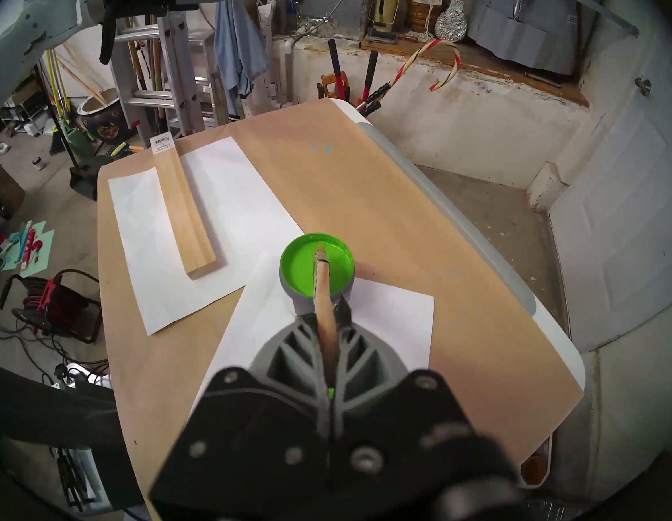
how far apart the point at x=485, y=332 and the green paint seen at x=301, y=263 8.8 in.
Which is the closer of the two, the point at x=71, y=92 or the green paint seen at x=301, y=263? The green paint seen at x=301, y=263.
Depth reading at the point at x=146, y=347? 10.9 in.
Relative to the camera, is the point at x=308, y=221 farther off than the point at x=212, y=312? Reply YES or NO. YES.
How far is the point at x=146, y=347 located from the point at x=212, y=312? 3.2 in.
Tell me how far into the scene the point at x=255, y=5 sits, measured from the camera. 45.0 in.
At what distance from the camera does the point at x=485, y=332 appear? 12.1 in.
